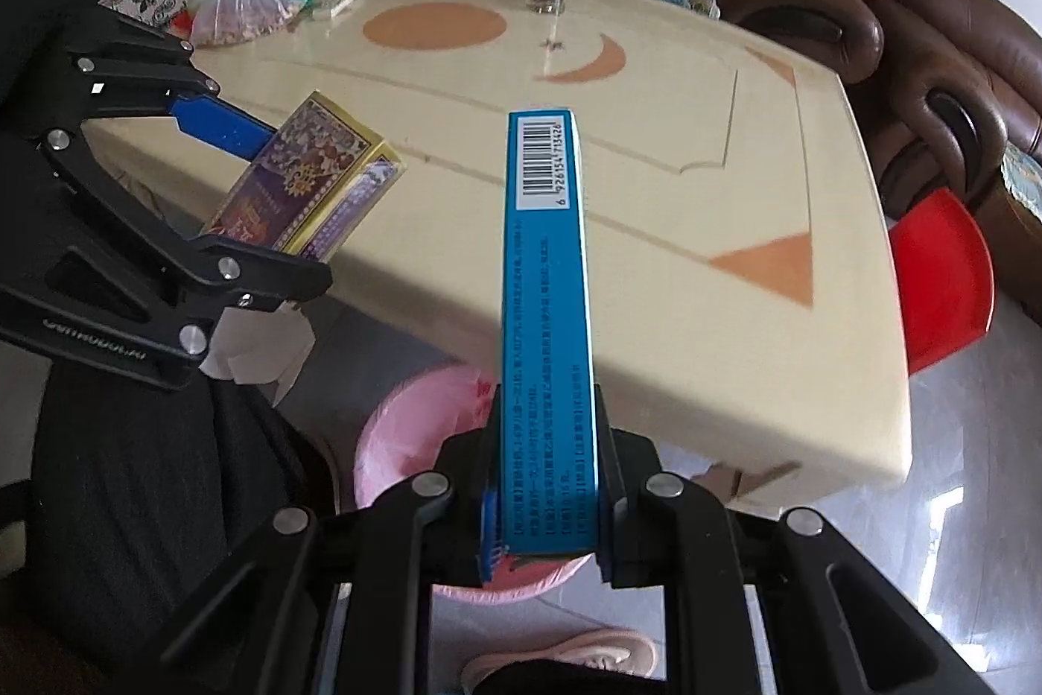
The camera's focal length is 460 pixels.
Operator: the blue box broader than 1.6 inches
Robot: No
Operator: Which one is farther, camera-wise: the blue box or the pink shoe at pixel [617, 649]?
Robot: The pink shoe
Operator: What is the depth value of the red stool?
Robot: 19.0 inches
